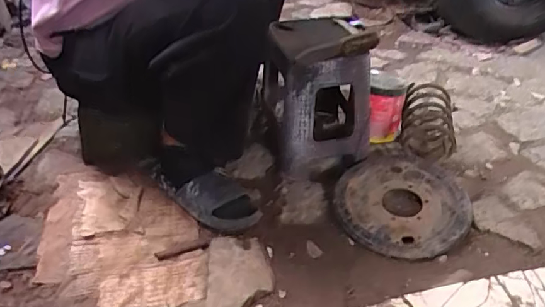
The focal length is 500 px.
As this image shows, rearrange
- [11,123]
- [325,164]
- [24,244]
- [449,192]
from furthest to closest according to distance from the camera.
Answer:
1. [11,123]
2. [325,164]
3. [449,192]
4. [24,244]

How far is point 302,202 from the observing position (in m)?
1.210

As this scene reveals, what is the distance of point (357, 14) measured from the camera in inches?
79.06

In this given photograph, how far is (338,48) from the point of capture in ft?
3.389

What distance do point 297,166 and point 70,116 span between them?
609 mm

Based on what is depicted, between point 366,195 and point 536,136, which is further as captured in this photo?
point 536,136

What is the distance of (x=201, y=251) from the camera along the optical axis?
3.247 feet

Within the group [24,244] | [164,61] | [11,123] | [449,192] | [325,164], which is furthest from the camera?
[11,123]

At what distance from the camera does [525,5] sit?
1.766 meters

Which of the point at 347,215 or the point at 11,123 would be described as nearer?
the point at 347,215

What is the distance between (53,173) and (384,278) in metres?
0.761

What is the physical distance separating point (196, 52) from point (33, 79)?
0.884 m

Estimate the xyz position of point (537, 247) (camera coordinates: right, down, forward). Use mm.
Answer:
(556, 197, 998)

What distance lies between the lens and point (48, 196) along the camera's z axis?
1106mm

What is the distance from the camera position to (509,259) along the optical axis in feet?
3.227

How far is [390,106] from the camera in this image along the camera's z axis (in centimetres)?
125.5

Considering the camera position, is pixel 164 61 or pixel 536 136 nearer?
pixel 164 61

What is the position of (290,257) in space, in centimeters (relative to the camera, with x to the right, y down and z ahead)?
(3.8, 21.2, 101.7)

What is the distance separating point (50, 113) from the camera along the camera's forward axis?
4.697 feet

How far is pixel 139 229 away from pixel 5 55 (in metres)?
0.916

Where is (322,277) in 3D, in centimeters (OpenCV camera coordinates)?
(10.1, 24.7, 98.7)

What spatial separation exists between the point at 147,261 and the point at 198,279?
0.352 ft

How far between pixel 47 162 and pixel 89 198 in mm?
196
